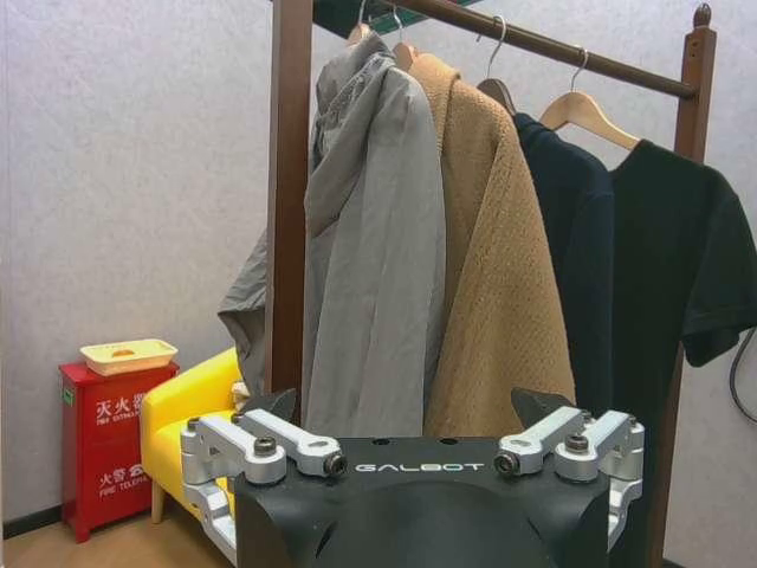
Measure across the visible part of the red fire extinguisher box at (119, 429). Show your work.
Physical size ≈ 54.2 cm
Opposite edges: (119, 375), (119, 518)
Apparent size = 518 - 375 = 143 px
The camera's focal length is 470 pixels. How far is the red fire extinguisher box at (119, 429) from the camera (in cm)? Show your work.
Distance = focal length × physical size / apparent size = 470 × 54.2 / 143 = 178.1 cm
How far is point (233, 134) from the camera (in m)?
2.095
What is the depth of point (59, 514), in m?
1.743
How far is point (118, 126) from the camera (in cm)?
175.3
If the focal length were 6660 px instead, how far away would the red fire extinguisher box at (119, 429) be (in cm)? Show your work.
Distance = focal length × physical size / apparent size = 6660 × 54.2 / 143 = 2524.3 cm
